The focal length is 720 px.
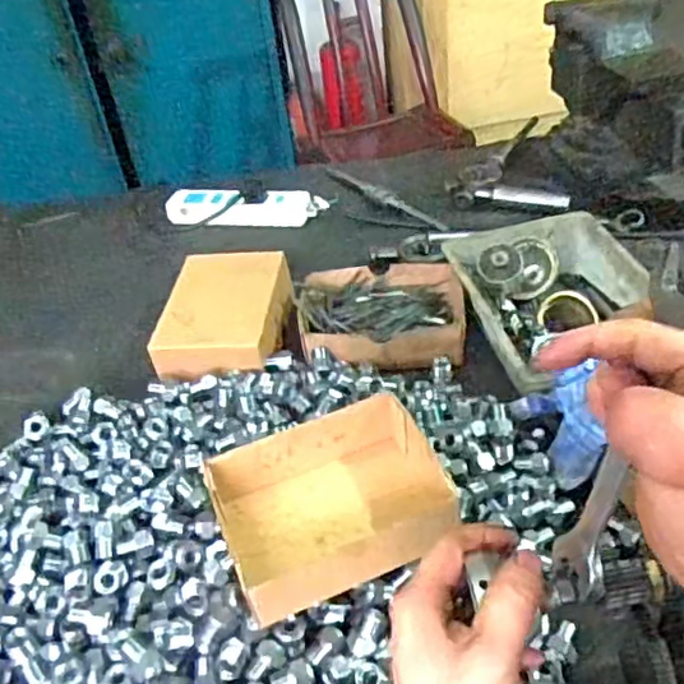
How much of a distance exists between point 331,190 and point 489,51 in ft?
4.525

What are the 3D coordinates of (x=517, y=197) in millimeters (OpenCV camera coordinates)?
(238, -196, 981)

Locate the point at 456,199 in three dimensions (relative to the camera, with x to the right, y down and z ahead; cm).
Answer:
(15.9, -19.8, 100.7)

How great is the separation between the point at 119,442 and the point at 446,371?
318 millimetres

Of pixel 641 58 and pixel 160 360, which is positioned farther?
pixel 641 58

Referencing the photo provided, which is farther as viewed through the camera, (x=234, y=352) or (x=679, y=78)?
(x=679, y=78)

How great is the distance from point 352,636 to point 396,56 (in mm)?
2066

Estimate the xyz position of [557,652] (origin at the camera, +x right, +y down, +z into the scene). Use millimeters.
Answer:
(141, 204, 476)

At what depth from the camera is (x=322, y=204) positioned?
101.9cm

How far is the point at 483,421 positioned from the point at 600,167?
1.835 feet

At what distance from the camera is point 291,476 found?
55.7cm

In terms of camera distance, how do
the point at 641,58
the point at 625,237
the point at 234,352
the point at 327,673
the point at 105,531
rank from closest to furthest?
the point at 327,673, the point at 105,531, the point at 234,352, the point at 625,237, the point at 641,58

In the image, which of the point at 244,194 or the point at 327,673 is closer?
the point at 327,673

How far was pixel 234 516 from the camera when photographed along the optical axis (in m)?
0.538

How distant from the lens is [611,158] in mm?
1029

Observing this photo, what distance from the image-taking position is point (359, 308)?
78.8 centimetres

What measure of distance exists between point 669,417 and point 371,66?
192.8 centimetres

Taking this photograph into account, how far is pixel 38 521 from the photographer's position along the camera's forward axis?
0.576m

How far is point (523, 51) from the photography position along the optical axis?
85.36 inches

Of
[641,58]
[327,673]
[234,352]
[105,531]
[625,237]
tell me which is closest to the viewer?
[327,673]

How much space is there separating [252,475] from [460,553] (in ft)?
0.734

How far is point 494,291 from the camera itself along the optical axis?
797 millimetres

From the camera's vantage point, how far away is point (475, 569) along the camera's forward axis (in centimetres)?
34.3
